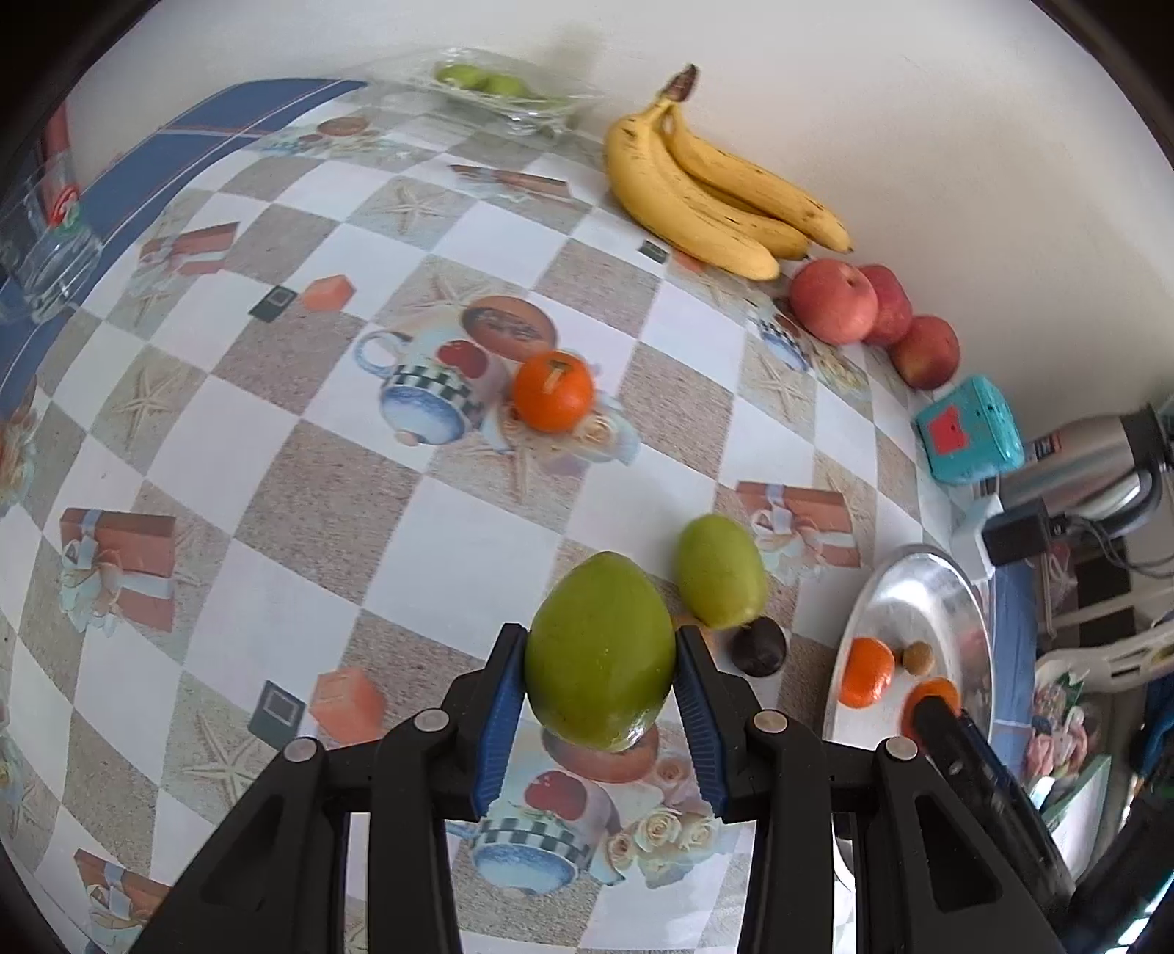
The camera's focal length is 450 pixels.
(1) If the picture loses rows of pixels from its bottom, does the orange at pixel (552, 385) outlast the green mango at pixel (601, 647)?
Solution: yes
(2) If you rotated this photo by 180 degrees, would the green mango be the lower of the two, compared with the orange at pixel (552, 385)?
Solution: no
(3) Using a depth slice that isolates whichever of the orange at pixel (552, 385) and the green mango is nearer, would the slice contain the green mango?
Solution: yes
